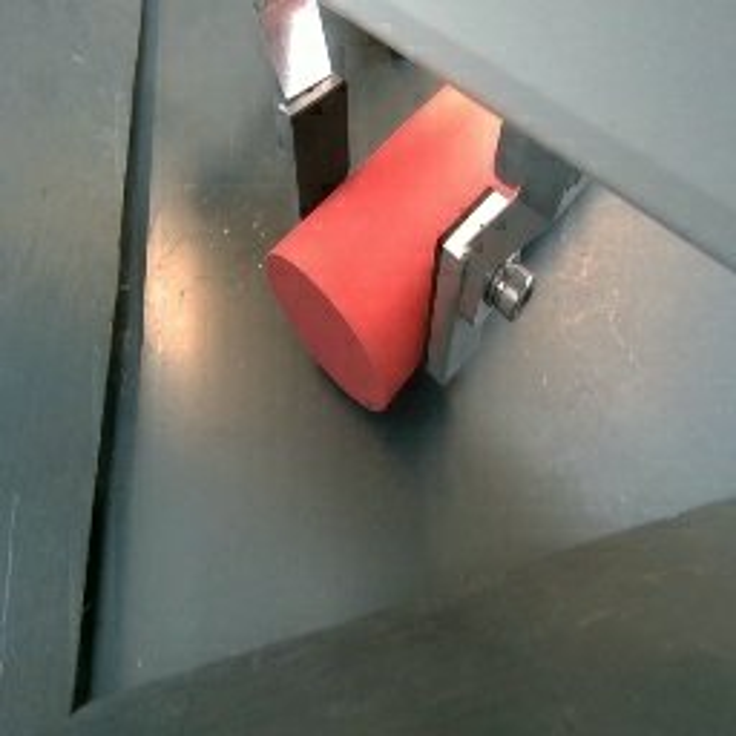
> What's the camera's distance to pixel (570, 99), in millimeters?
about 65 mm
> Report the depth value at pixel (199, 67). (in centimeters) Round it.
about 25 cm
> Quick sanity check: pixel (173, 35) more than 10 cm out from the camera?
yes
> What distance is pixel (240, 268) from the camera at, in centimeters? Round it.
about 18 cm
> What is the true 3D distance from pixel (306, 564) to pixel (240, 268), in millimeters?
about 97 mm
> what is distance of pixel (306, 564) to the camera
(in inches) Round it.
about 5 in
